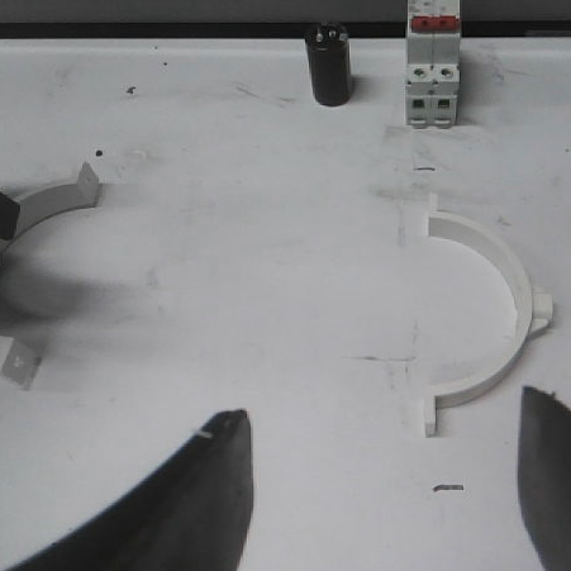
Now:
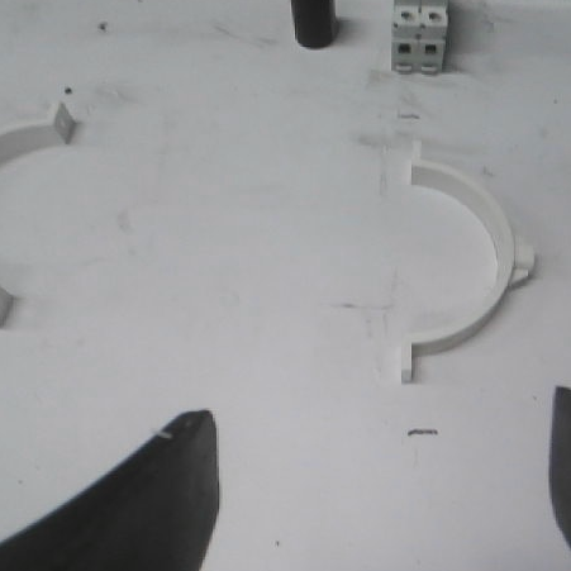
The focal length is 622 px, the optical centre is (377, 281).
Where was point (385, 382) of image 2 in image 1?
[408, 436]
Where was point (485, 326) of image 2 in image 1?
[507, 376]
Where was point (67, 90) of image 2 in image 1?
[98, 152]
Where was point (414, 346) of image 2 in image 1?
[437, 398]
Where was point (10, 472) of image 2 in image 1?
[42, 533]
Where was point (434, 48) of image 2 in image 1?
[447, 103]
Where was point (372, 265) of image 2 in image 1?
[393, 317]
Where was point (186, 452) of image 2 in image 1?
on the gripper
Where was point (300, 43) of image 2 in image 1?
[318, 101]
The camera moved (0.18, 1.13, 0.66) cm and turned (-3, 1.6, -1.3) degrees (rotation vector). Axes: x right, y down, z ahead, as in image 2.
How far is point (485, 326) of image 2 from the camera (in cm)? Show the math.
Match in image 1: (507, 376)
Lens distortion: small
Without the rotation = (507, 376) rotated by (3, -1.6, 1.3) degrees = (486, 345)
Parallax in y = 345 - 326 = 19 px
Pixels from centre = 345 - 281 = 64 px
Depth = (focal length * move down - pixels from centre * move ahead) / parallax = (622 * 1.13 - 64 * 0.66) / 19 = (702.86 - 42.24) / 19 = 660.62 / 19 = 34.8 cm
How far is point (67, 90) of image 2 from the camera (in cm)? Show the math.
Match in image 1: (98, 152)
Lens distortion: small
Without the rotation = (98, 152) rotated by (3, -1.6, 1.3) degrees = (77, 109)
Parallax in y = 109 - 90 = 19 px
Pixels from centre = 109 - 281 = -172 px
Depth = (focal length * move down - pixels from centre * move ahead) / parallax = (622 * 1.13 - (-172) * 0.66) / 19 = (702.86 - (-113.52)) / 19 = 816.38 / 19 = 43.0 cm
